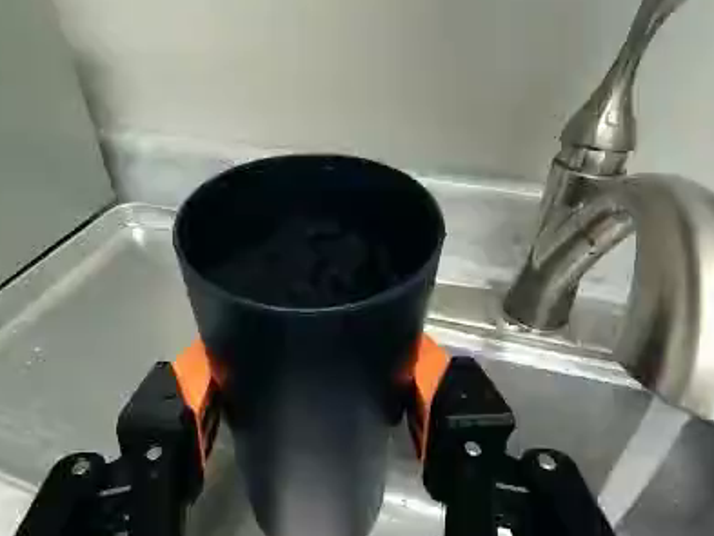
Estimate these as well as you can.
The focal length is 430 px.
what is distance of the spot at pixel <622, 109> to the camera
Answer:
About 310 mm
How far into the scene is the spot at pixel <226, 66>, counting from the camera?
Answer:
About 453 mm
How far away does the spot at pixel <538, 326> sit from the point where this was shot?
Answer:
About 399 mm
